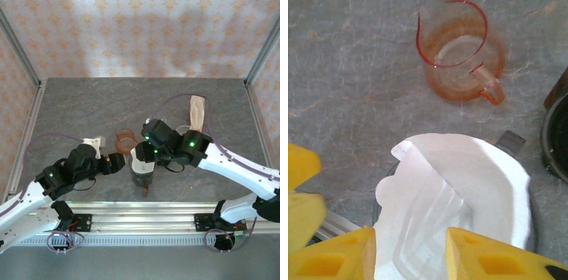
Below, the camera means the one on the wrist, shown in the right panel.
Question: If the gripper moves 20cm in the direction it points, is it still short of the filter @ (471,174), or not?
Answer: no

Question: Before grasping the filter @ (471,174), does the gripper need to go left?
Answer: no

